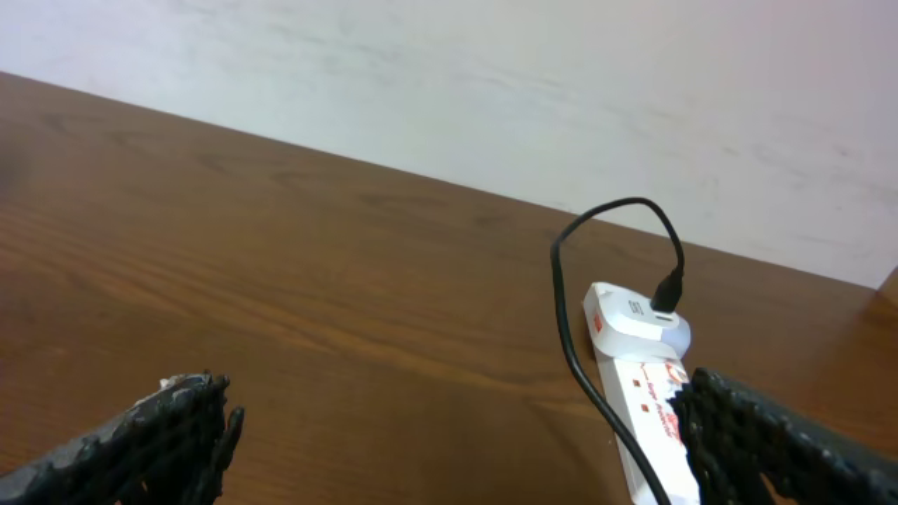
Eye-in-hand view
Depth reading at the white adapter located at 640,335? 32.5 cm
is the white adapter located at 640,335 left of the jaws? No
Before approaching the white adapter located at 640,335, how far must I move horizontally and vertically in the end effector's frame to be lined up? 13.9 cm to the right; 11.9 cm down
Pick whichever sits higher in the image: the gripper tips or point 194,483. The gripper tips
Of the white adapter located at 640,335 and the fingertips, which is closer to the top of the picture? The white adapter located at 640,335
